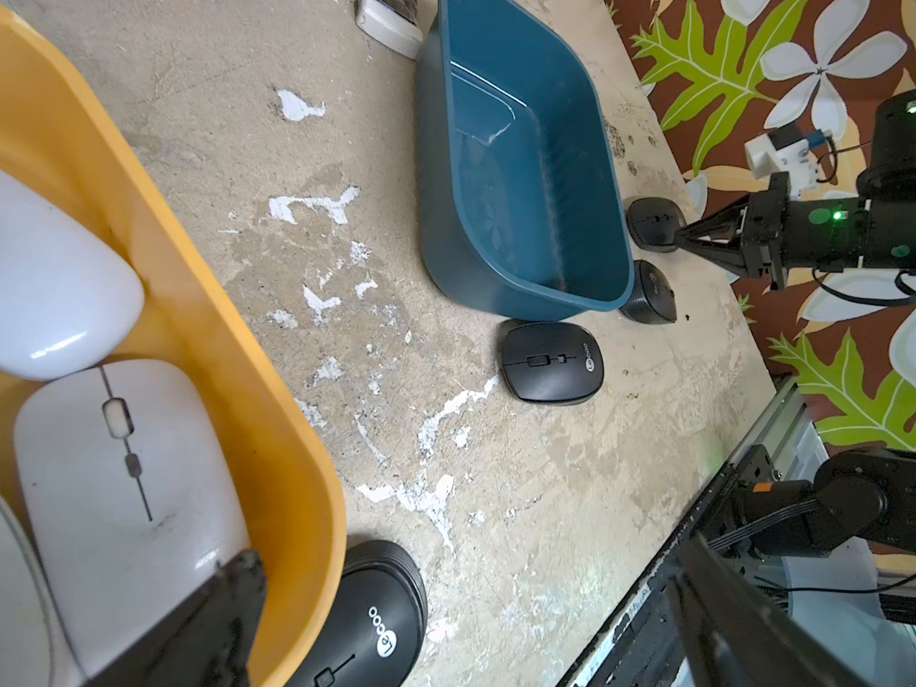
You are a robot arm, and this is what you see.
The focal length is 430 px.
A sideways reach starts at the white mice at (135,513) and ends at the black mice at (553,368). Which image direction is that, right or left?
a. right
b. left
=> a
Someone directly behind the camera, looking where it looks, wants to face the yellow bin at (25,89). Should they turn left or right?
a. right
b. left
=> b
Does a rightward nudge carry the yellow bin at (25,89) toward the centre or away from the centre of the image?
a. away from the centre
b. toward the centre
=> b
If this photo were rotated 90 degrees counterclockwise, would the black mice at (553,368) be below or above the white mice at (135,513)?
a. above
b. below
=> a
